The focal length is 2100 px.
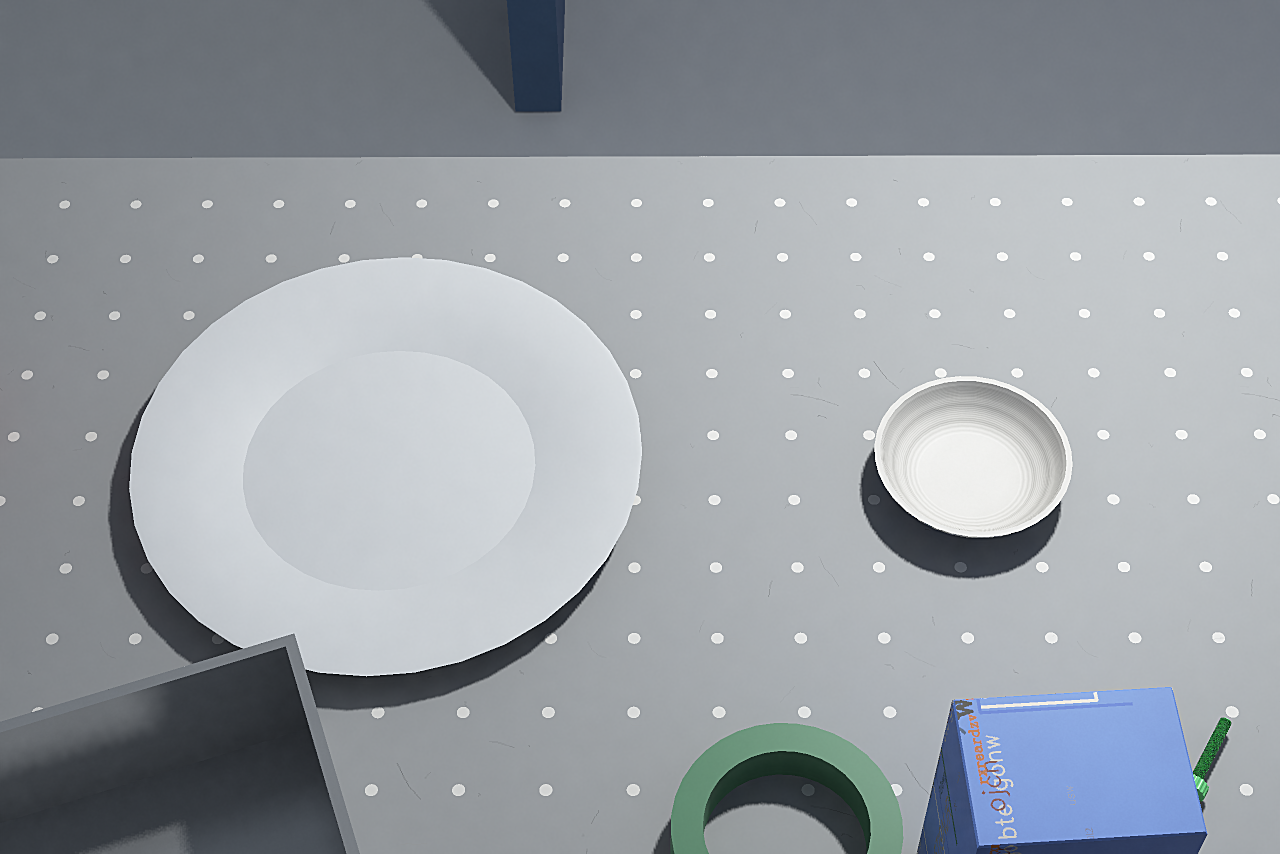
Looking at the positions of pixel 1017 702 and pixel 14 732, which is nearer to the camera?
pixel 1017 702

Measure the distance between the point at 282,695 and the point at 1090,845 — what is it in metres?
0.378

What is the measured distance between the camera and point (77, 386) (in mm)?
1134

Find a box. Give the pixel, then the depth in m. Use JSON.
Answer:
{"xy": [1064, 777], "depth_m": 0.832}

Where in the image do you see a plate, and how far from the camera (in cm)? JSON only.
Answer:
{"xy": [386, 465], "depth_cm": 109.7}

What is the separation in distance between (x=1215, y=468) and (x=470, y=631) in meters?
0.397

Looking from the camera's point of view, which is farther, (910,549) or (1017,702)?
(910,549)

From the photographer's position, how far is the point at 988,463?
1094mm

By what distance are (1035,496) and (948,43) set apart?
1460mm

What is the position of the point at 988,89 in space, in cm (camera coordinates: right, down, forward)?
(39.8, -38.5, 240.2)

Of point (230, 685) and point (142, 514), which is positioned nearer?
point (230, 685)

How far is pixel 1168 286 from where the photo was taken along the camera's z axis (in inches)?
46.01

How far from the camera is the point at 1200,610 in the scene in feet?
3.431

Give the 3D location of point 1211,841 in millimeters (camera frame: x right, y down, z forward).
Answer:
(264, 192, 973)

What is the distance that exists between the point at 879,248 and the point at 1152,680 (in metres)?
0.300

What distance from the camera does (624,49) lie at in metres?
2.445

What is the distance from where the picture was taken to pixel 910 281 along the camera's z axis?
1172 mm

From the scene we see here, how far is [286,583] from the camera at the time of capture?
41.36 inches

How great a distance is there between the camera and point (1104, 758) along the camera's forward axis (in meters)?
0.837
